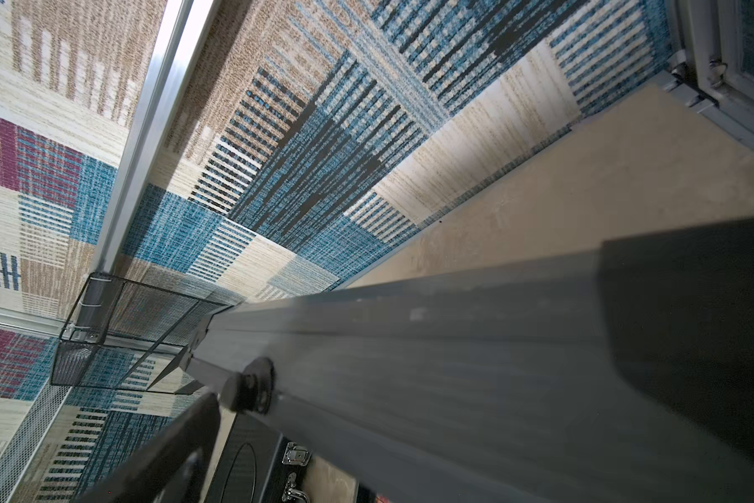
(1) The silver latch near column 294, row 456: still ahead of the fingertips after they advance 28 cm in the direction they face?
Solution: no
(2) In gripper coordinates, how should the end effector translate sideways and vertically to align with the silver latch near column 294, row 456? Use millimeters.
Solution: left: 99 mm, down: 367 mm
